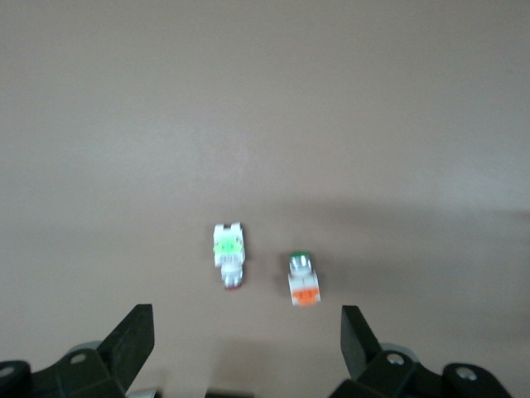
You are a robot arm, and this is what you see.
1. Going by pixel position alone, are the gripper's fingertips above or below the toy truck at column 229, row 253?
below
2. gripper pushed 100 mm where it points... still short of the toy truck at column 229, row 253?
yes
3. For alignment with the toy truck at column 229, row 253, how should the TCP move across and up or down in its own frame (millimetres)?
left 39 mm, down 25 mm
